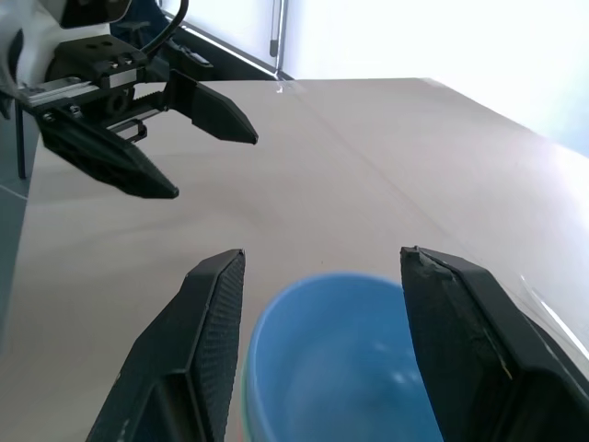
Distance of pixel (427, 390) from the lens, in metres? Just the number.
0.081
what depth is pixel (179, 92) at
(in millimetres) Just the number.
240
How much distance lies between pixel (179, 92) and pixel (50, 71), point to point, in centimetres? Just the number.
7.2
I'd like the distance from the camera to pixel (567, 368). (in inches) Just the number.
2.2
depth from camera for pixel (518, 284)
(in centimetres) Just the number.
33.0
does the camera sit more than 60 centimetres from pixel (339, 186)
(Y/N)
N
